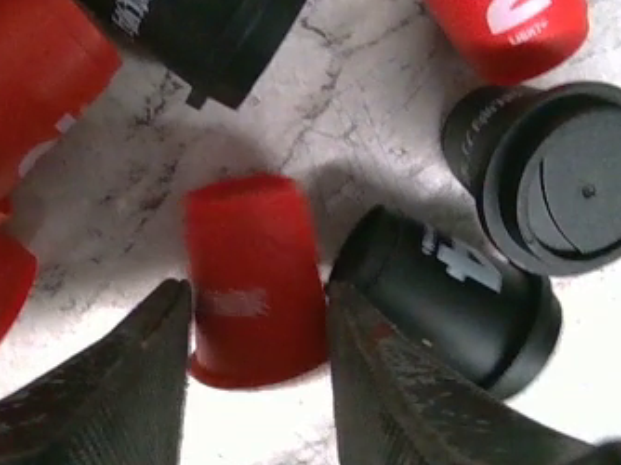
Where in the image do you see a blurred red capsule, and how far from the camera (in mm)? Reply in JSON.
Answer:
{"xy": [251, 263], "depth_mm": 142}

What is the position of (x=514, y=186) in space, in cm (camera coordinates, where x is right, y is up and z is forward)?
(3.6, 0.8, 13.0)

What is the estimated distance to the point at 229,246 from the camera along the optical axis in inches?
5.59

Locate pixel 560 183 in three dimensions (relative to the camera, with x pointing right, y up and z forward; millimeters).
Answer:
(44, 9, 131)

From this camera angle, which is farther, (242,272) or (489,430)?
(242,272)

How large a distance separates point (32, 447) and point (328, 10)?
0.112 m

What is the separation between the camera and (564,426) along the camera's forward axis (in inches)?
8.07

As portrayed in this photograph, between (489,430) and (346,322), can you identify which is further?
(346,322)

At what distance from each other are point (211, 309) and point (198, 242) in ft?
0.045

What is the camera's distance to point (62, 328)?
166mm

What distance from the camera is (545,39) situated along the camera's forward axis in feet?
0.450

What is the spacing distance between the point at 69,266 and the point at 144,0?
6.9 cm

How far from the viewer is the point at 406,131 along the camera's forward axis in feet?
0.541

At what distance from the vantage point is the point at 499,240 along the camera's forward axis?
13.7 centimetres

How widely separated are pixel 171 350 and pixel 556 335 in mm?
82

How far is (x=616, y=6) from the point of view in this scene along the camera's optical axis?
16.4 cm

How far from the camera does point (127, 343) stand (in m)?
0.105

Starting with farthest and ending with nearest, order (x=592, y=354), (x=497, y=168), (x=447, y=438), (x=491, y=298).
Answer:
(x=592, y=354)
(x=491, y=298)
(x=497, y=168)
(x=447, y=438)
